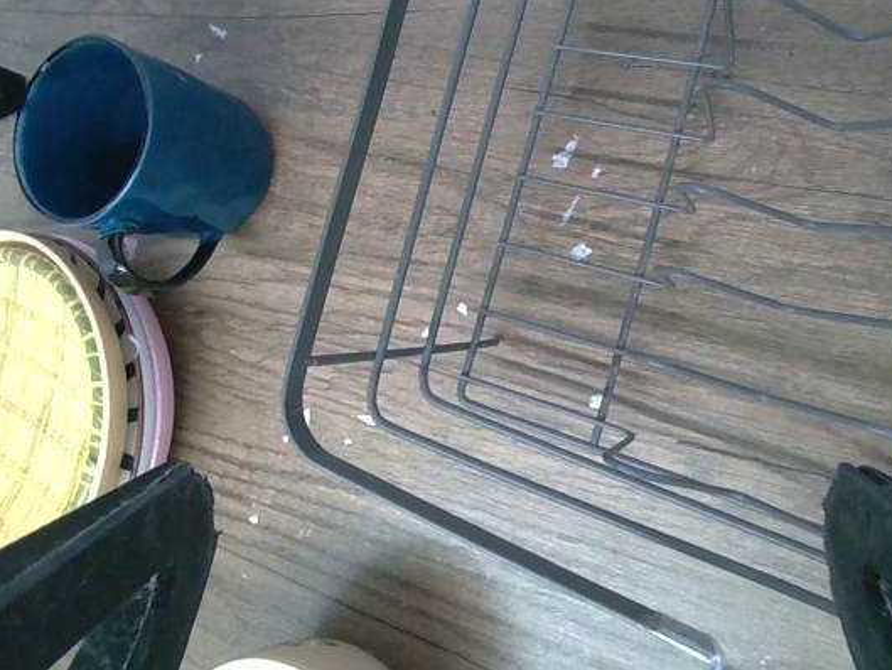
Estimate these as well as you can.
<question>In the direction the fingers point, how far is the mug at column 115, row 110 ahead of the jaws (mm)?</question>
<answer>272 mm</answer>
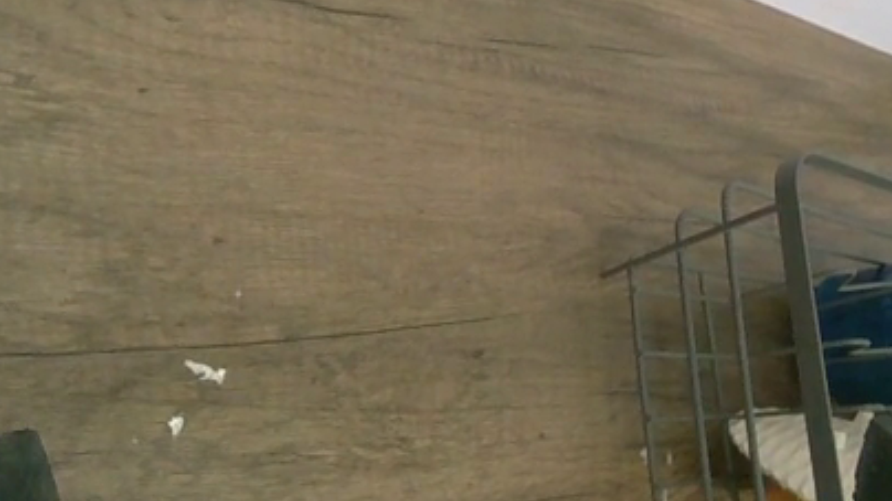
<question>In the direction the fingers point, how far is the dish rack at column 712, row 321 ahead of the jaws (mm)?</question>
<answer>333 mm</answer>
